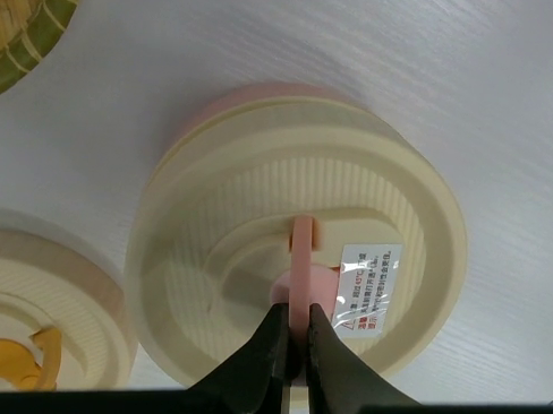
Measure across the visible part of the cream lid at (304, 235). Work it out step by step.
Real size ≈ 10.7 cm
Opposite edges: (129, 241), (465, 230)
Size in the image = √((465 − 129)² + (241 − 230)²) = 336 px
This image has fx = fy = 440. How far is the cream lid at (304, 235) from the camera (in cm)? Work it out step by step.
Depth = focal length × real size ÷ size in the image = 440 × 10.7 ÷ 336 = 14.0 cm
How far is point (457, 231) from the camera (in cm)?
14.5
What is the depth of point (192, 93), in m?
0.17
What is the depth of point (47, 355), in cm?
20.5
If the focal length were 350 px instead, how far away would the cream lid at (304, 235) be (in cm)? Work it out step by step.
Depth = focal length × real size ÷ size in the image = 350 × 10.7 ÷ 336 = 11.1 cm
